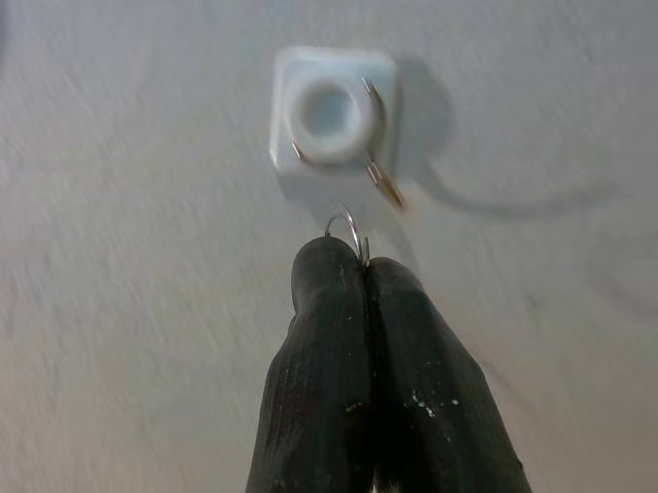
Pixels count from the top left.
[INFO] the hook located at column 382, row 182 depth estimate: 150 millimeters.
[INFO] the surface at column 227, row 260 camera range: 169 millimeters.
[INFO] distance the surface at column 227, row 260 to the hook located at column 382, row 182: 70 millimeters.
[INFO] the surface at column 60, row 444 behind the surface at column 535, row 78 (depth): 74 millimeters.
[INFO] measured distance the surface at column 395, row 134 to the surface at column 535, row 78: 48 millimeters.
[INFO] the surface at column 247, row 52 depth estimate: 153 millimeters.
[INFO] the surface at column 443, row 273 distance to camera: 153 millimeters.
[INFO] the surface at column 395, row 134 observed depth: 146 millimeters.
